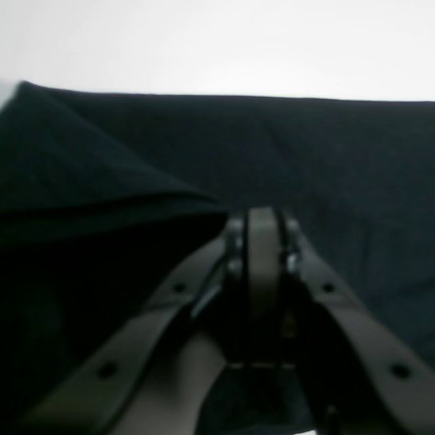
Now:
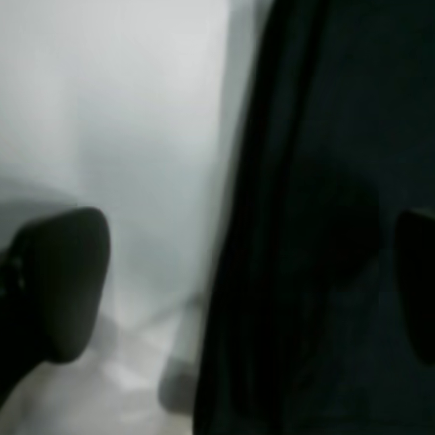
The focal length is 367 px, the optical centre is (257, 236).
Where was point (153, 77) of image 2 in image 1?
out of view
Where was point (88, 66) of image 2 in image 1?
out of view
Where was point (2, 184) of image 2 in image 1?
out of view
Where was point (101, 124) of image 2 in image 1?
out of view
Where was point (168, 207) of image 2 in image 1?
out of view
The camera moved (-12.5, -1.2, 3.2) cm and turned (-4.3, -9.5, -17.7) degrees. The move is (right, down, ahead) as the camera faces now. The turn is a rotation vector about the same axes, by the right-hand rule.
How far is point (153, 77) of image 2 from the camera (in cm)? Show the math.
Same point in image 1: out of view, so can't triangulate
Estimated depth ≈ 11.6 cm
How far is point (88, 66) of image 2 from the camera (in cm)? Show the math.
Same point in image 1: out of view, so can't triangulate
Estimated depth ≈ 11.4 cm
